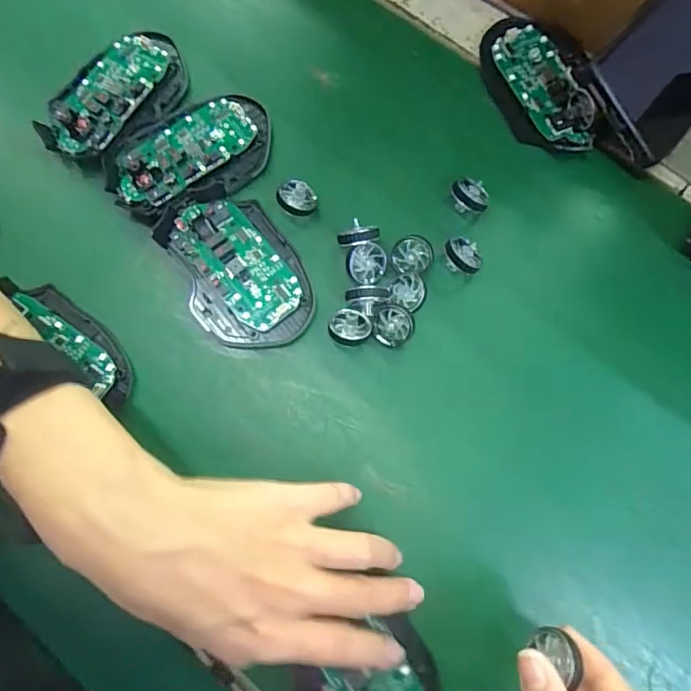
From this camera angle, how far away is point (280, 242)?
32.5 centimetres

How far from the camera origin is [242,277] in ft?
1.033

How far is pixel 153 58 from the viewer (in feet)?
1.198

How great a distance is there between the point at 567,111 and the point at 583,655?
0.318 meters

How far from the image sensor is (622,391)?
30.8cm

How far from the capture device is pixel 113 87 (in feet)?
1.186

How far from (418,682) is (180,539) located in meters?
0.151

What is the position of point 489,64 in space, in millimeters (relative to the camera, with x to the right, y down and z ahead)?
(105, -205, 359)

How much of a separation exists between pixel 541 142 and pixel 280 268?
20.3 centimetres

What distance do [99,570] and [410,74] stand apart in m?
0.367

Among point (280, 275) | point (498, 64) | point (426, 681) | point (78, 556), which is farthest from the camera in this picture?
point (498, 64)

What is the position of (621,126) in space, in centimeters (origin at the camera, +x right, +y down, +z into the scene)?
(17.6, -13.9, 31.3)

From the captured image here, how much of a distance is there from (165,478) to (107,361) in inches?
4.85

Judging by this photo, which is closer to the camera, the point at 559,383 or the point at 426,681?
the point at 426,681

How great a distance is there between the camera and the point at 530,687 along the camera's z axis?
20.3 centimetres

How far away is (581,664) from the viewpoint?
211 millimetres

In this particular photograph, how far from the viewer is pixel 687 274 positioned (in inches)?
12.49

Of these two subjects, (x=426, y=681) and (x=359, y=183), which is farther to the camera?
(x=359, y=183)

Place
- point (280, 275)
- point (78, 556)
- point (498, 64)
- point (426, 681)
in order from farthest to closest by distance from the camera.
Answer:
point (498, 64)
point (280, 275)
point (426, 681)
point (78, 556)

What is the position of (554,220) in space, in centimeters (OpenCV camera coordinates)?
(13.9, -8.3, 32.8)

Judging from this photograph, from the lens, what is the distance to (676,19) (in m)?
0.405

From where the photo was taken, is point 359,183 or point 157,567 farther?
point 359,183

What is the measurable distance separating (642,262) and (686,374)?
7.6 centimetres
